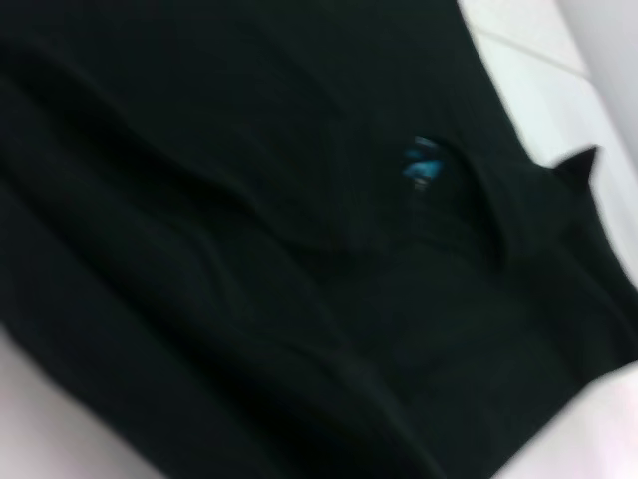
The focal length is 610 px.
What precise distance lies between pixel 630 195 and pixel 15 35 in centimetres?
75.8

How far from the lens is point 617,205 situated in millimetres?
721

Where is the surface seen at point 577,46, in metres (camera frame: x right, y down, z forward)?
(0.362, -0.268, 0.836)

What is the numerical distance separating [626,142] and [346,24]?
58.3 centimetres

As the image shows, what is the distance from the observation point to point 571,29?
83.5 cm

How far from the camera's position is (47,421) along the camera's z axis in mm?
180

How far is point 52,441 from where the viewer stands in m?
0.18

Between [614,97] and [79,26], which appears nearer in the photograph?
[79,26]

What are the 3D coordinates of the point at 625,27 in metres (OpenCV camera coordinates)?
(0.409, -0.281, 0.799)

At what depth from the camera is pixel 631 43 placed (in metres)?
0.80

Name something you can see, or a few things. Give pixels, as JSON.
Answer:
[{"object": "shirt", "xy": [250, 250]}]

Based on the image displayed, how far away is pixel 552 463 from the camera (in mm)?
384

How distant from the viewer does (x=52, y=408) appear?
0.597 ft

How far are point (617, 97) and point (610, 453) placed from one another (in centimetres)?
54.1

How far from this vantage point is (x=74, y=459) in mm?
181

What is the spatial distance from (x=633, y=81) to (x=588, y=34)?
0.286ft
